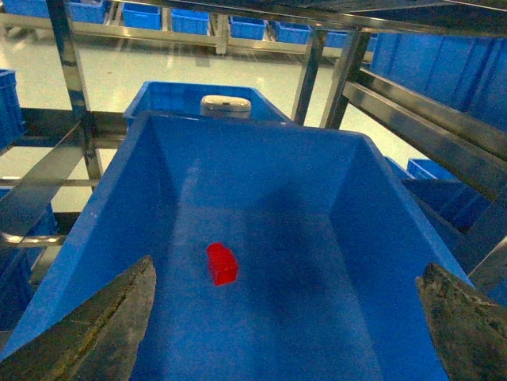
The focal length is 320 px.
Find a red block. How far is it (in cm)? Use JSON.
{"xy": [223, 264], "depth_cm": 44.6}
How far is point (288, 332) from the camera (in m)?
0.416
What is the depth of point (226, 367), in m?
0.369
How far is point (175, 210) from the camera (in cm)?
55.8
